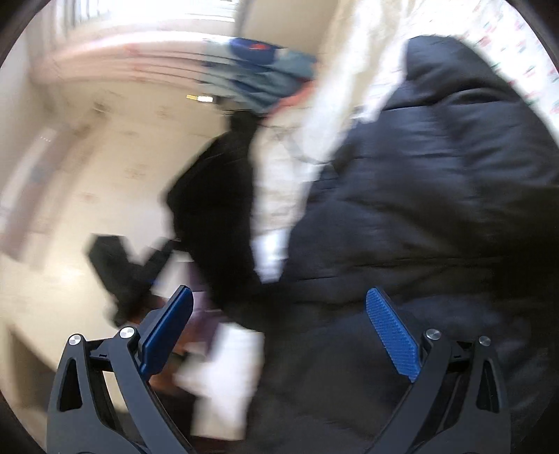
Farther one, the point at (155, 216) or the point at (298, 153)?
the point at (155, 216)
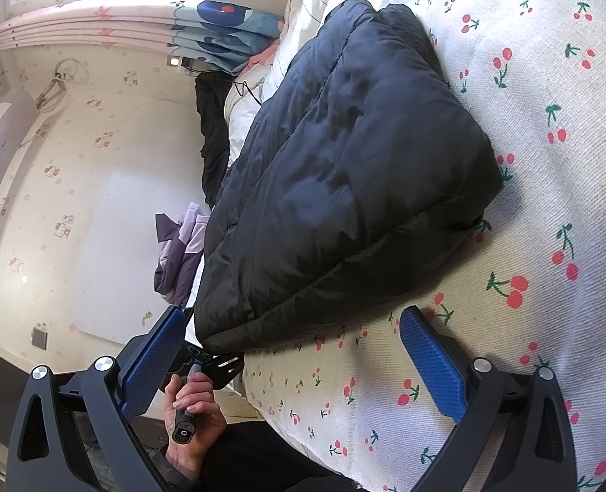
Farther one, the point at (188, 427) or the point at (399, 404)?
the point at (188, 427)
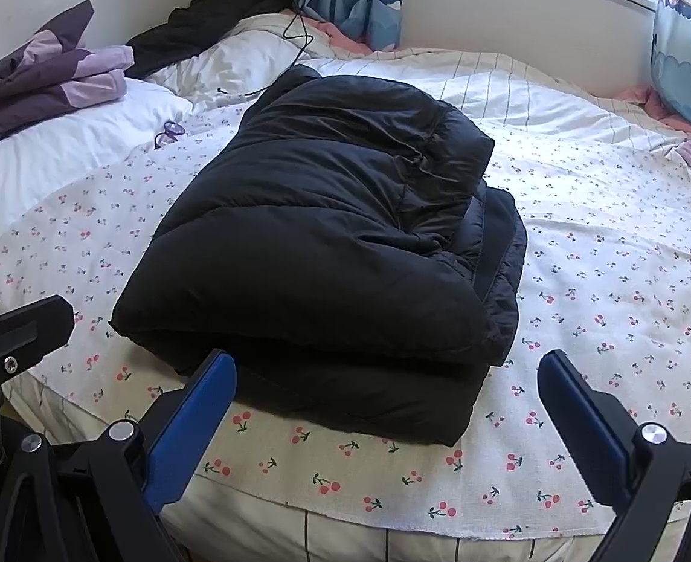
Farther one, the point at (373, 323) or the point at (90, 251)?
the point at (90, 251)
